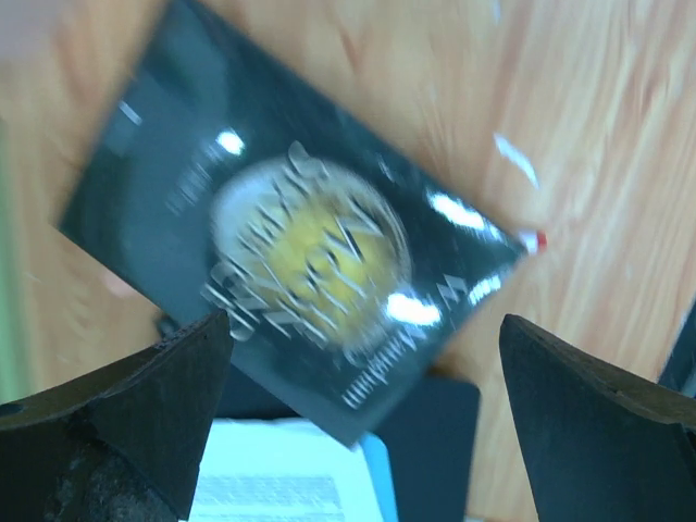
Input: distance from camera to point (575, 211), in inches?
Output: 9.5
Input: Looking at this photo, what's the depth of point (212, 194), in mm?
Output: 248
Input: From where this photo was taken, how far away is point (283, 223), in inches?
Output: 9.6
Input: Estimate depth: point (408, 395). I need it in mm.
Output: 277
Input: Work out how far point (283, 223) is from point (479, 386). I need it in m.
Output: 0.159
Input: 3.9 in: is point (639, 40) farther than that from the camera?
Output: yes
